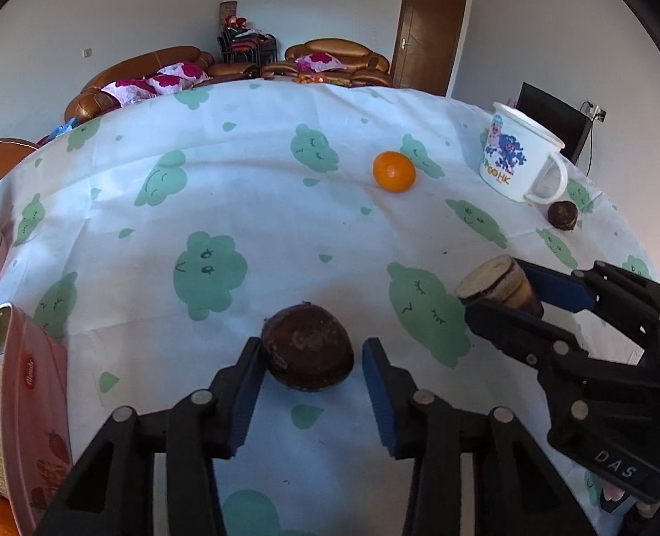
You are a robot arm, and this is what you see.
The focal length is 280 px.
Tell me the distance from the viewpoint to the spot at pixel (336, 234).
Options: 8 centimetres | 2 centimetres | 18 centimetres | 4 centimetres
=> 18 centimetres
Compute the depth of the spot at pixel (508, 192) in camera coordinates.
Options: 44 centimetres | 27 centimetres
=> 27 centimetres
Could you check which is nearer to the camera, the spot at pixel (270, 114) or the spot at pixel (513, 242)?
Options: the spot at pixel (513, 242) | the spot at pixel (270, 114)
=> the spot at pixel (513, 242)
Which is more close to camera, the spot at pixel (85, 262) or the spot at pixel (467, 320)?
Options: the spot at pixel (467, 320) | the spot at pixel (85, 262)
=> the spot at pixel (467, 320)
